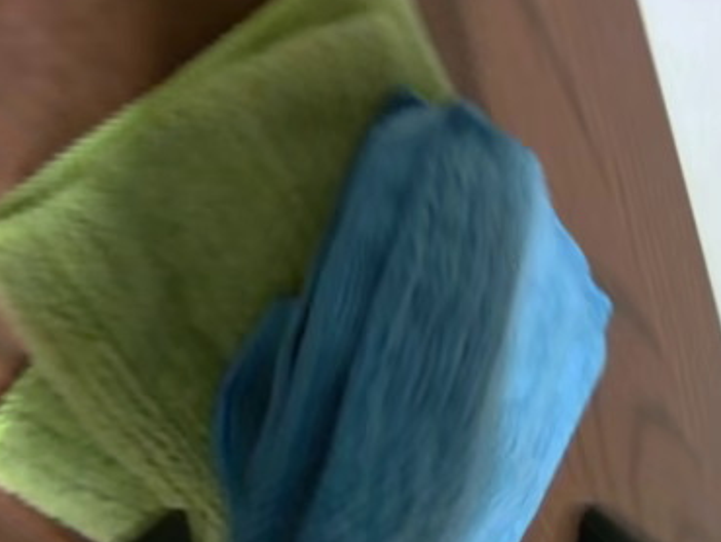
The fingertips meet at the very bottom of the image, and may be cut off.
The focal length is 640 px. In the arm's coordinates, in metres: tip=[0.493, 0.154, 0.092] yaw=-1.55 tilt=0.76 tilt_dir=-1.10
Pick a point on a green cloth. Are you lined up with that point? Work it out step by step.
Green cloth: at (143, 248)
Going straight down, the gripper lands at: (155, 408)
Error right in the image ≈ 0.000 m
Error up in the image ≈ 0.039 m
Image right, in the arm's axes = (cos(yaw), sin(yaw)) = (cos(-1.55), sin(-1.55)) = (0.021, -1.000)
Image up, in the arm's axes = (-sin(yaw), cos(yaw)) = (1.000, 0.021)
Move = error right * image right + error up * image up = 0.000 * (0.021, -1.000) + 0.039 * (1.000, 0.021) = (0.039, 0.001) m
Target = tip + move = (0.493, 0.154) + (0.039, 0.001) = (0.532, 0.155) m
Length of the move = sqrt(0.039^2 + 0.001^2) = 0.039 m
Lined up (within 0.02 m)? 0.039 >= 0.02, so no
